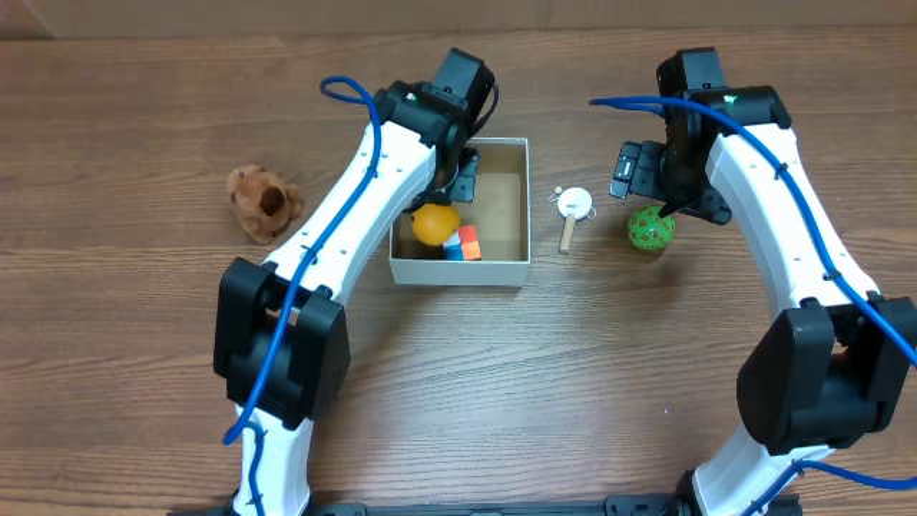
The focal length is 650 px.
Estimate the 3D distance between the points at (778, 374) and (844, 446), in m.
0.106
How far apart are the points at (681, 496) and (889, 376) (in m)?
0.311
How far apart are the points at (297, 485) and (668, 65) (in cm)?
57.0
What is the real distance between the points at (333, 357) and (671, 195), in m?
0.437
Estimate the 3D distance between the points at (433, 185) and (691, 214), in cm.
30.2
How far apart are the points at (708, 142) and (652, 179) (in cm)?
18.1
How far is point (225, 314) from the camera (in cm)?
48.7
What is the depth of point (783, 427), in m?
0.475
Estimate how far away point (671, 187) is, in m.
0.717
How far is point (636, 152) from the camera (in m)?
0.782
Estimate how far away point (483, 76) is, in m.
0.674
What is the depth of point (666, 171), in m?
0.700
